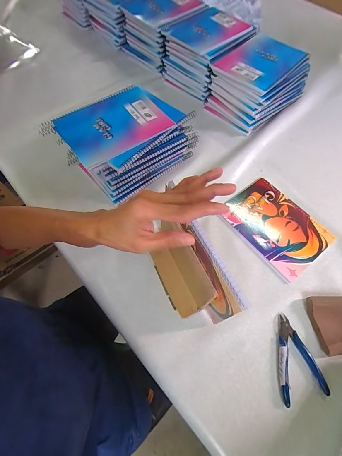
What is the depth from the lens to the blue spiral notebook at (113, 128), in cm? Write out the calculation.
Opposite edges: (68, 146), (154, 103)
Physical span parallel to the image plane ≈ 19.1 cm
Span in pixels = sqrt((154 - 68)^2 + (146 - 103)^2) = 96 px
Focal length ≈ 230 px
Distance = focal length * physical span / span in pixels = 230 * 19.1 / 96 = 45.8 cm
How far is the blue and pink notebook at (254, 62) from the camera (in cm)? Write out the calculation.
Opposite edges: (211, 68), (308, 55)
Physical span parallel to the image plane ≈ 23.4 cm
Span in pixels = sqrt((308 - 211)^2 + (68 - 55)^2) = 98 px
Distance = focal length * physical span / span in pixels = 230 * 23.4 / 98 = 54.9 cm
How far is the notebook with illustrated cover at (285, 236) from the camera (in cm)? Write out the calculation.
Opposite edges: (240, 191), (313, 262)
Physical span parallel to the image plane ≈ 20.9 cm
Span in pixels = sqrt((313 - 240)^2 + (262 - 191)^2) = 102 px
Distance = focal length * physical span / span in pixels = 230 * 20.9 / 102 = 47.1 cm
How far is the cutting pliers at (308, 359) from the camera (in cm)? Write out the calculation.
Opposite edges: (279, 313), (329, 396)
Physical span parallel to the image plane ≈ 15.2 cm
Span in pixels = sqrt((329 - 279)^2 + (396 - 313)^2) = 97 px
Distance = focal length * physical span / span in pixels = 230 * 15.2 / 97 = 36.0 cm
